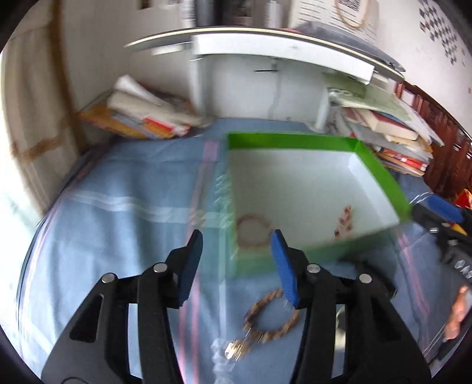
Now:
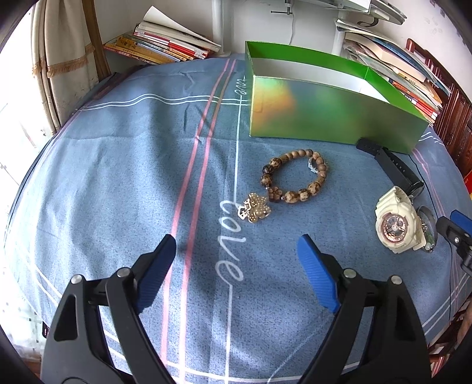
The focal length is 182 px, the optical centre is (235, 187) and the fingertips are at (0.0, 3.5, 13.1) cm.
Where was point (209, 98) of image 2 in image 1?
[190, 218]
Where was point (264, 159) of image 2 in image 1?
[246, 304]
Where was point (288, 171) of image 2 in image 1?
[266, 311]
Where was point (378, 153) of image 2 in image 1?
[358, 266]
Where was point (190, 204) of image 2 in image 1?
[189, 347]
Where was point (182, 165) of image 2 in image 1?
[176, 310]
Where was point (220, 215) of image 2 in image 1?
[212, 355]
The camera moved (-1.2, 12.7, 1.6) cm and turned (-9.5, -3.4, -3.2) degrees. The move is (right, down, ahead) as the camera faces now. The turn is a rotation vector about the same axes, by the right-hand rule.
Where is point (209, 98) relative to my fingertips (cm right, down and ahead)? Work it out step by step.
Same point in image 1: (190, 218)
Lens distortion: too large to triangulate
Estimated depth ~ 24.6 cm
Right of the camera ~ -3.8 cm
Down from the camera ~ -13.3 cm
From the fingertips = (right, down, depth) - fingertips = (-3.8, -13.3, 24.6) - (0.0, 3.5, 13.1) = (-3.8, -16.8, 11.5) cm
Is that point where the fingertips would close? no
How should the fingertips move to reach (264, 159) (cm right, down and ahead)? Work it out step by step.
Same point in image 1: (246, 304)
Lens distortion: too large to triangulate
Estimated depth ~ 17.7 cm
Right of the camera = (x - centre x) * depth / focal length = (264 - 235) * 17.7 / 182 = 2.8 cm
Down from the camera = (y - centre y) * depth / focal length = (159 - 187) * 17.7 / 182 = -2.7 cm
From the fingertips = (right, down, depth) - fingertips = (2.8, -2.7, 17.7) - (0.0, 3.5, 13.1) = (2.8, -6.2, 4.6) cm
Is that point where the fingertips would close? no
